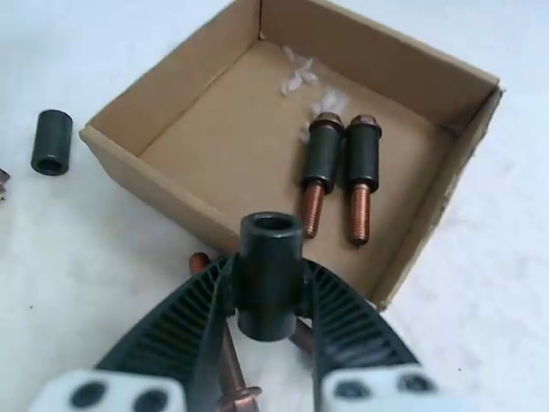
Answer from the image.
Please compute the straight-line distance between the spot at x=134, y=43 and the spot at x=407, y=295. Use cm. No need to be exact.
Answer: 25 cm
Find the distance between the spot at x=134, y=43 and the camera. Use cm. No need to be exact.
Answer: 28 cm
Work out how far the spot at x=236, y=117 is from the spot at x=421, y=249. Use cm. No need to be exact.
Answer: 14 cm
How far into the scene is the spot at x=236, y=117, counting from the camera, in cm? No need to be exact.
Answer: 24 cm
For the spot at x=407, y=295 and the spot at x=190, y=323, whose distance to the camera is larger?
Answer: the spot at x=407, y=295
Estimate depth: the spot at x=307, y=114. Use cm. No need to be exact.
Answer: 24 cm
